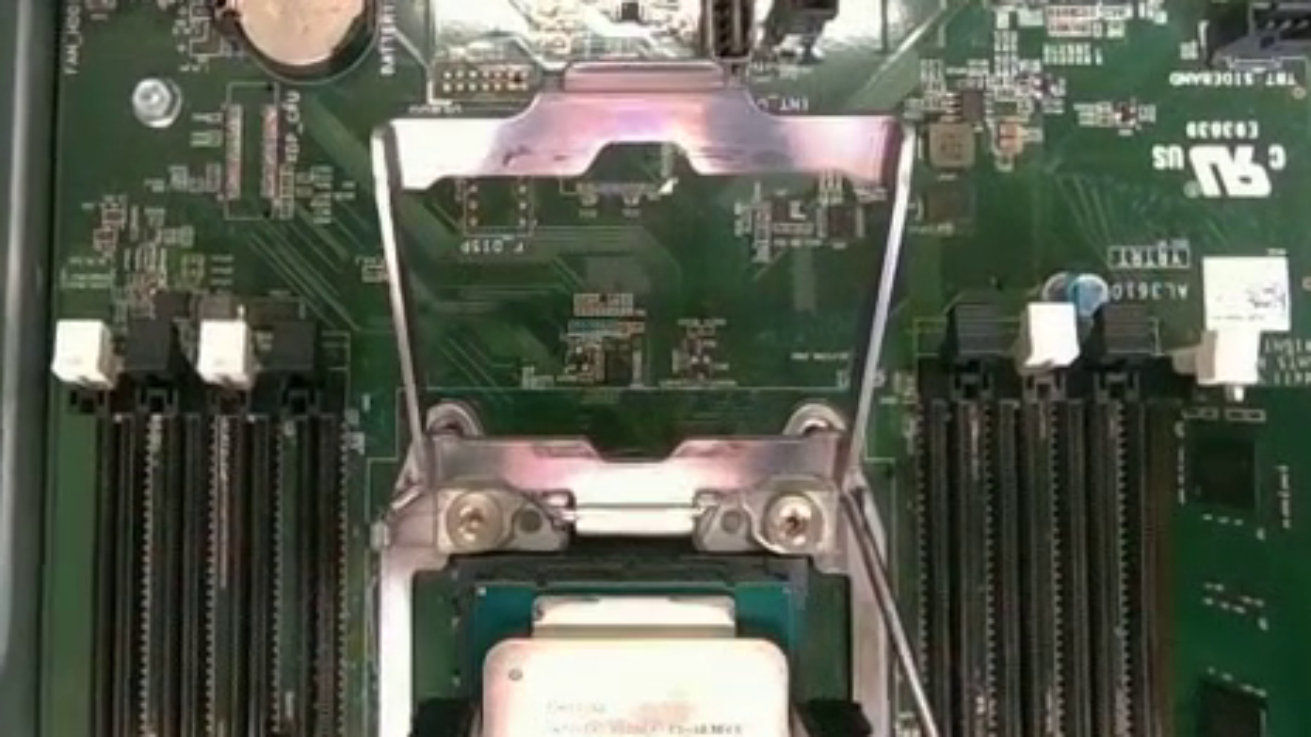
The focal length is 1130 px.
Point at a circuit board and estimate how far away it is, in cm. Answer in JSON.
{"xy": [1171, 74], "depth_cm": 17.3}
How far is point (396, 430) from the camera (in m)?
0.171
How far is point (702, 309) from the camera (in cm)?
17.2
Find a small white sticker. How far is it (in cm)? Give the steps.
Pixel: (1244, 286)
Endpoints: (1205, 295), (1289, 295)
Size in the image = 1289 - 1205 = 84 px
Actual size ≈ 1.3 cm
Depth = focal length * actual size / size in the image = 1130 * 1.3 / 84 = 17.5 cm
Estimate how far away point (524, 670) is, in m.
0.155
